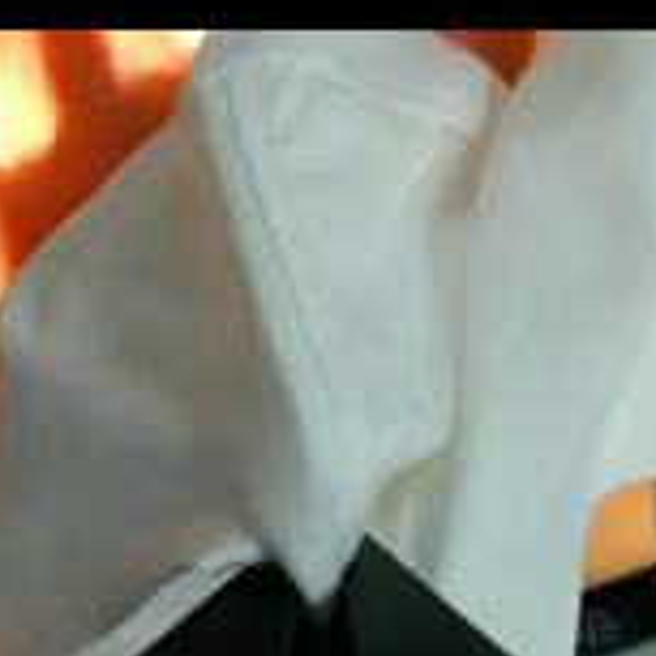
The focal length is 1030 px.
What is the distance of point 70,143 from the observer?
208mm

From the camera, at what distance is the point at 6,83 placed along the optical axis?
0.200 m

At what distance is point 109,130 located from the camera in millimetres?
210

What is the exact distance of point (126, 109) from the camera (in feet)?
0.692

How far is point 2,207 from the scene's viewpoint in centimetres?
20.5

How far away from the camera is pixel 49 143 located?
20.6cm

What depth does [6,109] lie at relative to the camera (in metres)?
0.201
